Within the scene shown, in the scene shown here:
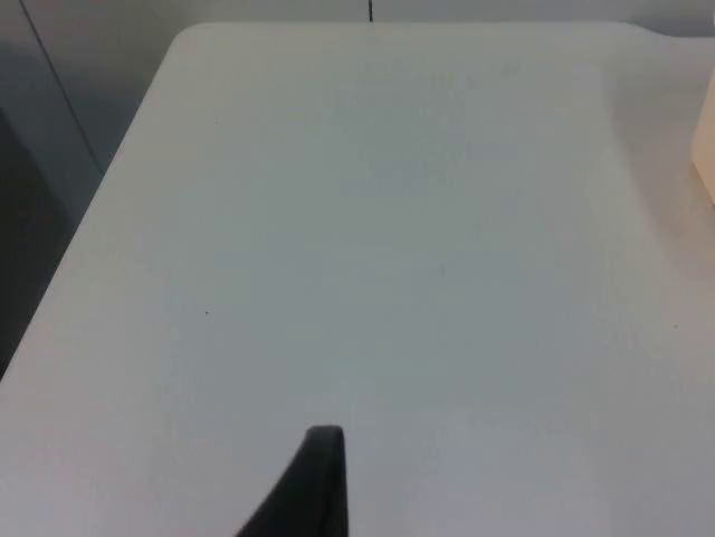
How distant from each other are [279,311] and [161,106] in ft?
0.962

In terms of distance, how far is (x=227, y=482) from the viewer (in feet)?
1.337

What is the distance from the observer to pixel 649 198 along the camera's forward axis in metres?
0.552

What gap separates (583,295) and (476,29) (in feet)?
1.229

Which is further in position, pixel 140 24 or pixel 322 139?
pixel 140 24

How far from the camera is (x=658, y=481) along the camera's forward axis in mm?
397

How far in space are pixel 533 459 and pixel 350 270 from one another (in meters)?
0.191

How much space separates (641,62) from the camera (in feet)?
2.229

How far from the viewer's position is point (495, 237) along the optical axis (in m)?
0.530

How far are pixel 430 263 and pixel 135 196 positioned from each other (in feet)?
0.850

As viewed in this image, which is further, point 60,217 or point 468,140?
point 60,217

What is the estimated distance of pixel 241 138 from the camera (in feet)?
2.068

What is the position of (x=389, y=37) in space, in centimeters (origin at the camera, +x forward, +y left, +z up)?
(73.5, -2.9, 26.0)

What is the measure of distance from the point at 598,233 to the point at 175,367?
32.8 cm

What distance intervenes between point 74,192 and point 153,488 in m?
0.713

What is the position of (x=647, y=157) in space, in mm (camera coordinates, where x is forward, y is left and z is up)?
(586, -242, 105)

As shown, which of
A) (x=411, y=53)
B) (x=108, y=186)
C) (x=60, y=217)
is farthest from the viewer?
(x=60, y=217)

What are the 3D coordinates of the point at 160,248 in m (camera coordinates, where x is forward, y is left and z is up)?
(0.540, 0.158, 0.025)

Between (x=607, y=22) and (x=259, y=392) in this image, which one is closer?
(x=259, y=392)

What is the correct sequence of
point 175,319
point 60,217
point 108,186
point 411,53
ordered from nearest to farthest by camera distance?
1. point 175,319
2. point 108,186
3. point 411,53
4. point 60,217

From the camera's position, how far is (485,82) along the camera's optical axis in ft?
2.198

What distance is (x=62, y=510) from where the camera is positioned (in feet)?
1.316

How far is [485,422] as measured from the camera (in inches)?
16.75
